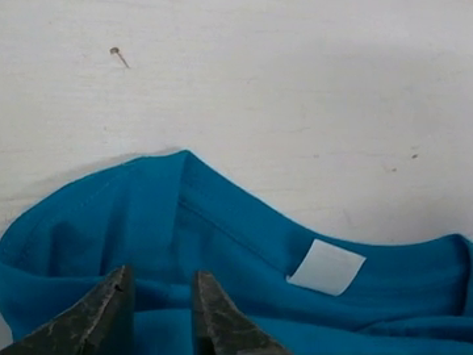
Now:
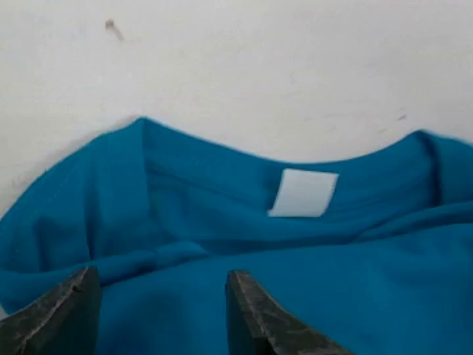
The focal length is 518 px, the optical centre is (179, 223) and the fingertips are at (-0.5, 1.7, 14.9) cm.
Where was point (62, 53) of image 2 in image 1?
[65, 79]
